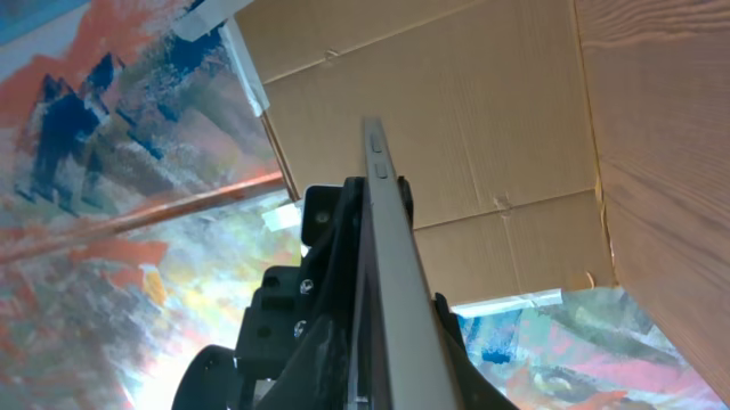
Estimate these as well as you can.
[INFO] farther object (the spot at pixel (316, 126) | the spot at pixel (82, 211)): spot at pixel (82, 211)
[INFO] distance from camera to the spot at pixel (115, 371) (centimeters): 115.5
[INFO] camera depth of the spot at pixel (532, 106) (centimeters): 66.5
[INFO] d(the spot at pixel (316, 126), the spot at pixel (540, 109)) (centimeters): 42.4
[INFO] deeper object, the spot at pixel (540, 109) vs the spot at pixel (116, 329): spot at pixel (116, 329)
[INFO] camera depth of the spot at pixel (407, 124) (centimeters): 72.2
